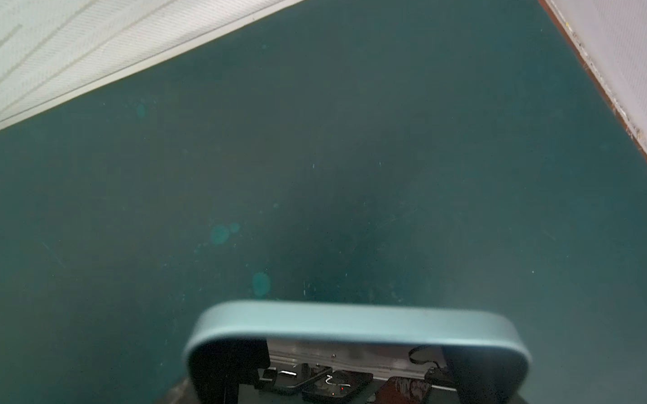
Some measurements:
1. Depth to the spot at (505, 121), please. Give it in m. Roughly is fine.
About 0.23 m
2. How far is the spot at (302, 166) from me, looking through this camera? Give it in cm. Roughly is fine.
About 23 cm
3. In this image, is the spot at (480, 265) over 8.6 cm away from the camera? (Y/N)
Y
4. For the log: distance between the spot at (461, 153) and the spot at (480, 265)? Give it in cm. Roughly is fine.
About 8 cm
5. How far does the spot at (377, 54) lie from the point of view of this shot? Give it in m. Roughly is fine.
About 0.25 m
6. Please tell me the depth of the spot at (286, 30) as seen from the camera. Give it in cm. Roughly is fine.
About 25 cm
